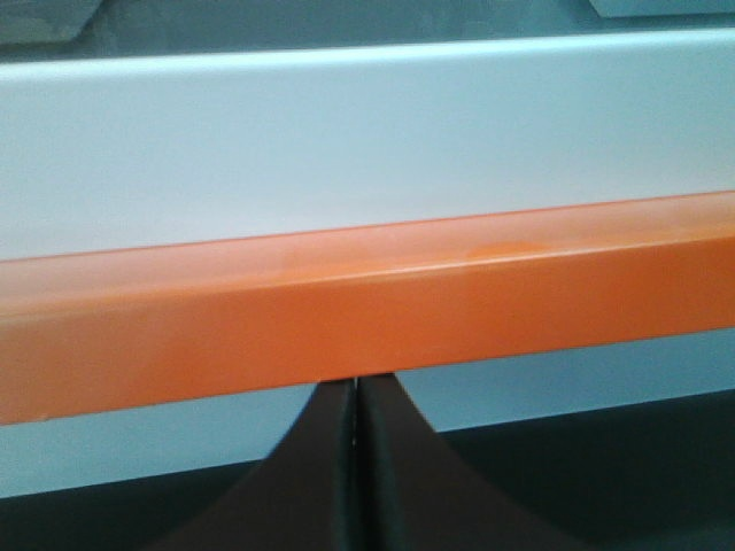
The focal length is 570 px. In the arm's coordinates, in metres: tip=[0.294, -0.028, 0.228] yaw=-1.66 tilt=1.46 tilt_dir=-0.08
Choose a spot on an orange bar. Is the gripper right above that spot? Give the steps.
Orange bar: at (346, 333)
Spot straight below the gripper: (357, 391)
Offset right in the image ≈ -0.001 m
Offset up in the image ≈ -0.007 m (as if seen from straight overhead; perspective puts the point's pixel above the landing spot)
Image right, in the arm's axes = (cos(yaw), sin(yaw)) = (cos(-1.66), sin(-1.66)) = (-0.089, -0.996)
Image up, in the arm's axes = (-sin(yaw), cos(yaw)) = (0.996, -0.089)
Move = offset right * image right + offset up * image up = -0.001 * (-0.089, -0.996) + (-0.007) * (0.996, -0.089) = (-0.007, 0.002) m
New position = tip + move = (0.294, -0.028) + (-0.007, 0.002) = (0.287, -0.026) m
Distance to move = sqrt((-0.007)^2 + 0.002^2) = 0.007 m
Lined up (within 0.02 m)? 0.007 < 0.02, so yes
